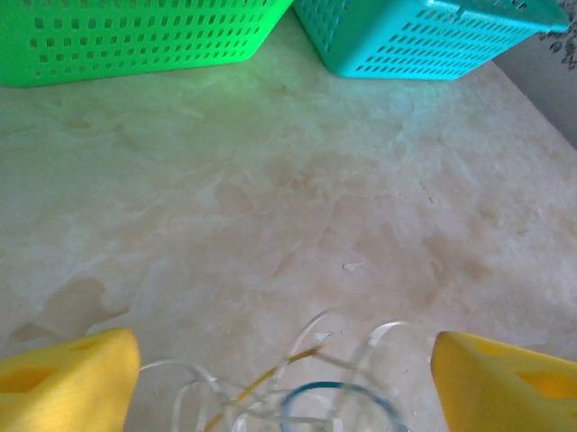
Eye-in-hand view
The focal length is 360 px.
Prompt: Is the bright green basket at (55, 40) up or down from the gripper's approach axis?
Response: up

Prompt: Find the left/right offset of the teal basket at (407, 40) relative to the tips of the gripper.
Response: right 9.7 cm

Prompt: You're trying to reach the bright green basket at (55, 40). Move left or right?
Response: left

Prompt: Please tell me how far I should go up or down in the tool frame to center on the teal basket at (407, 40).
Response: up 7.7 cm

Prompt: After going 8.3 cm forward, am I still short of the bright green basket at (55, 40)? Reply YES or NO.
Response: YES

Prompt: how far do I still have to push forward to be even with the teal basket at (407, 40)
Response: around 24.6 cm

